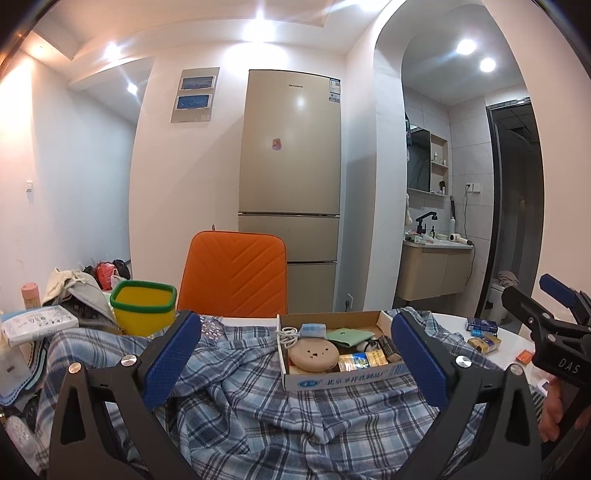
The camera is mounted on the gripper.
- The plaid shirt near (259, 406) and the surface at (210, 432): which is further from the camera?
- the plaid shirt near (259, 406)
- Tell me how far it is between the surface at (266, 278) and the plaid shirt near (259, 406).
- 46.1 centimeters
- Please estimate how far the surface at (320, 59) lies from the surface at (335, 178).
- 127.3 centimeters
- From the camera's point of view, is the surface at (473, 153) more than 85 centimeters away?
- yep
- What is the depth value of the surface at (249, 98)?
- 97.2 centimeters
